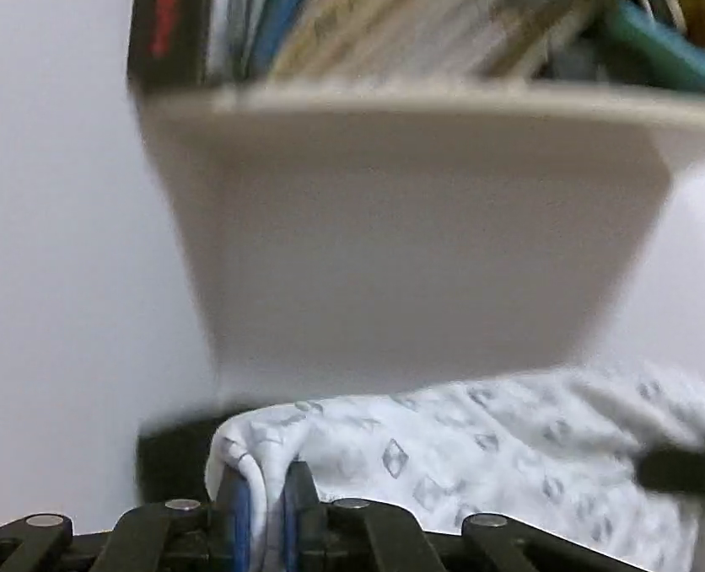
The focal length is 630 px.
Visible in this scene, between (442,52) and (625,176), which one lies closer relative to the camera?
(442,52)

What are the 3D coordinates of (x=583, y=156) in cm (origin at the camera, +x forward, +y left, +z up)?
(60.8, -23.7, 13.2)

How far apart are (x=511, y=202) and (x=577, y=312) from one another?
0.14m

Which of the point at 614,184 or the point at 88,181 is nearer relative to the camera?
the point at 88,181

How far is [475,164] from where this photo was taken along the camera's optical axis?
2.206ft

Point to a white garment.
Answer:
[507, 456]

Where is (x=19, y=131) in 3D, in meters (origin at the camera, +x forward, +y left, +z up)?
(0.331, 0.193, 0.094)

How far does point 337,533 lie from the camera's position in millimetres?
100

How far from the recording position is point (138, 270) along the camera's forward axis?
50.7cm

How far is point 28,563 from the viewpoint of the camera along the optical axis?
7.1 cm

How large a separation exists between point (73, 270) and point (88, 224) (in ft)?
0.12

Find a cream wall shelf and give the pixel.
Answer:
(439, 127)

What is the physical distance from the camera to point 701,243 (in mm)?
683

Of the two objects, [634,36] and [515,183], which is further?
[515,183]

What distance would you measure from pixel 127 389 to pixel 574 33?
493 mm

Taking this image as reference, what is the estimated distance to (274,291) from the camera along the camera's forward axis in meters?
0.72

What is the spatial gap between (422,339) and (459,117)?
0.905ft

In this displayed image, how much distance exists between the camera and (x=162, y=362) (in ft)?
1.81

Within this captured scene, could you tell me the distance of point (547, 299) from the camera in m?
0.70
